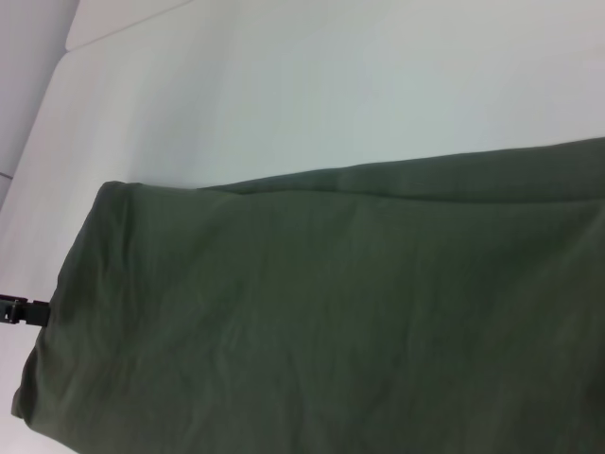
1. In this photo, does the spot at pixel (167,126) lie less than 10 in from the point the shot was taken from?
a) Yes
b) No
b
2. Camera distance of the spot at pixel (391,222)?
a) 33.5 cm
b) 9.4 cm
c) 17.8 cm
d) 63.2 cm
a
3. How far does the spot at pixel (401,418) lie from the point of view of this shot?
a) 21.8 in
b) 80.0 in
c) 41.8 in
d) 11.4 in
d
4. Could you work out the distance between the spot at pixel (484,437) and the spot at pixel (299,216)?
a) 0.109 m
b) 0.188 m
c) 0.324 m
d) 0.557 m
b
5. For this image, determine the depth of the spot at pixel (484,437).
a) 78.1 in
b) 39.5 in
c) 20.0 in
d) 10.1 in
d
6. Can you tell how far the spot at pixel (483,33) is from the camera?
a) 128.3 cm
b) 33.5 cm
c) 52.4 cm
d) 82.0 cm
b
